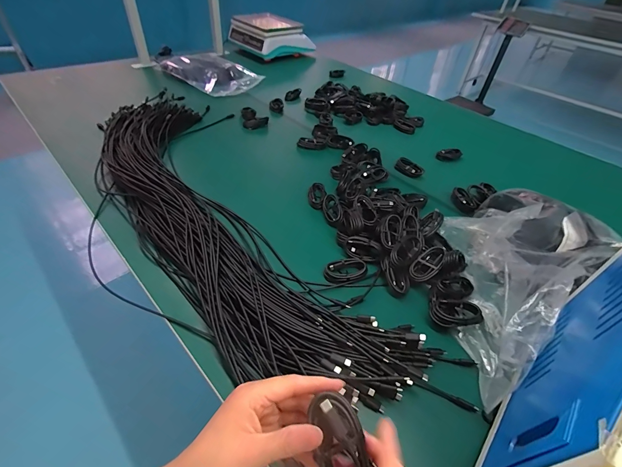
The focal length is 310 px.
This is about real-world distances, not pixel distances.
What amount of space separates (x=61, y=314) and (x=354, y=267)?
1274 millimetres

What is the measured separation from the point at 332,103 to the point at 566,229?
73.5 cm

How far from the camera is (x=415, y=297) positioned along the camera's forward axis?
528mm

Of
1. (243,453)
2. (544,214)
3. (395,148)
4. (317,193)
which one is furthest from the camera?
(395,148)

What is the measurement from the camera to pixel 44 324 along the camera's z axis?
3.914 ft

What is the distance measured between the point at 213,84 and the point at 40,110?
1.588 ft

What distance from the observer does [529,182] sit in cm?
82.1

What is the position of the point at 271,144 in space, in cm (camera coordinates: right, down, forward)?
(-10.7, -24.2, 84.6)

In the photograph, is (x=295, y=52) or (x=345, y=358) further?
(x=295, y=52)

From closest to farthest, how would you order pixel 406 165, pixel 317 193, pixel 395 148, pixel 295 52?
pixel 317 193, pixel 406 165, pixel 395 148, pixel 295 52

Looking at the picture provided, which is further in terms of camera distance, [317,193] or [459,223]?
[317,193]

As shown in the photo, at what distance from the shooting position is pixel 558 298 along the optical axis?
1.314 feet

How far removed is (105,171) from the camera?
0.68m

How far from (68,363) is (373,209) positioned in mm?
1369

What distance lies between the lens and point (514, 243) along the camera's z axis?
54.6cm

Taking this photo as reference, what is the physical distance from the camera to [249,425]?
9.31 inches

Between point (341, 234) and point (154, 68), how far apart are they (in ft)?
3.28

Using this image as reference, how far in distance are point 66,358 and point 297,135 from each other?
1255mm

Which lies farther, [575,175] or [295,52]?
[295,52]

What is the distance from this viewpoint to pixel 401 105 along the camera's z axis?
103.9 cm

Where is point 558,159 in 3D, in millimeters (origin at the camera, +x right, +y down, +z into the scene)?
(718, -214, 898)

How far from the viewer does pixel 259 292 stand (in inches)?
17.68

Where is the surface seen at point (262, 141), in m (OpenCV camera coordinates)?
(-0.134, -0.253, 0.852)
